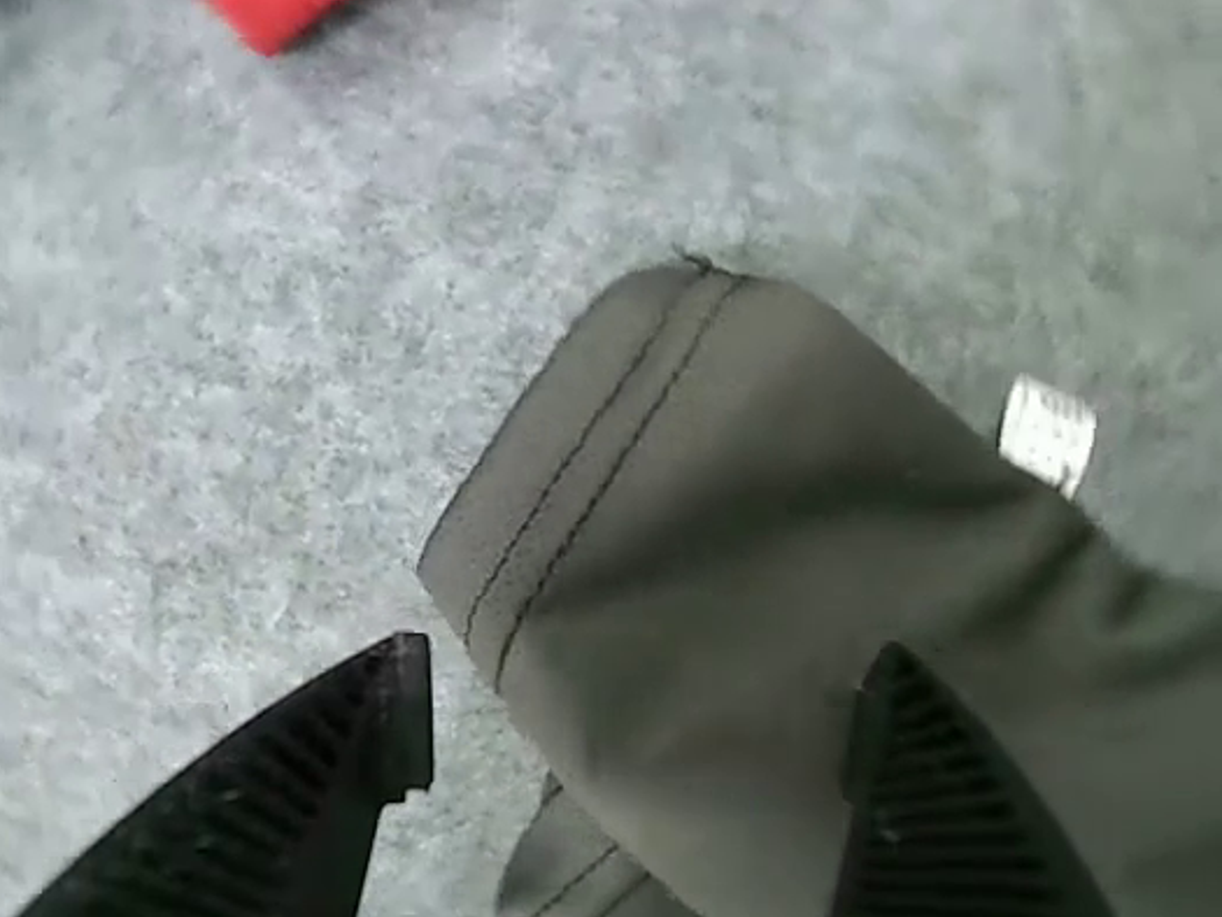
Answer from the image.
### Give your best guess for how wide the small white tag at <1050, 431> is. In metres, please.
0.015 metres.

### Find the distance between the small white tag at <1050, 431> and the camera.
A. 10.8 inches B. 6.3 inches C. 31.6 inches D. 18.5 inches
B

